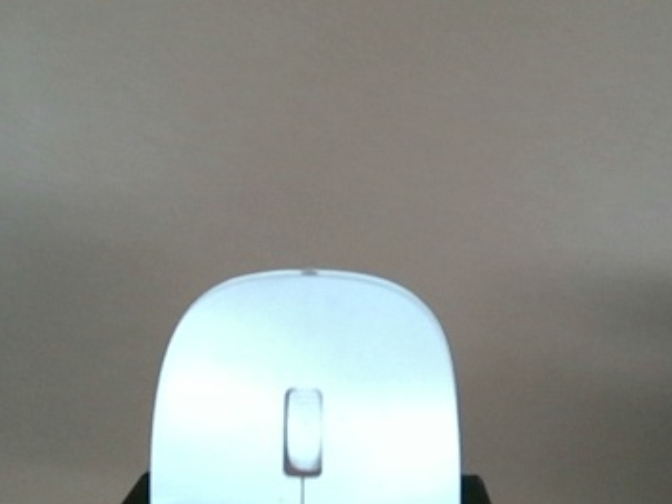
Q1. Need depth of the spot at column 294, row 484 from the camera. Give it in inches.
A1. about 5.5in

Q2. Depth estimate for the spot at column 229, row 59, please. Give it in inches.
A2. about 14.8in

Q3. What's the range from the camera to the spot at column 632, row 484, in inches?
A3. about 15.1in

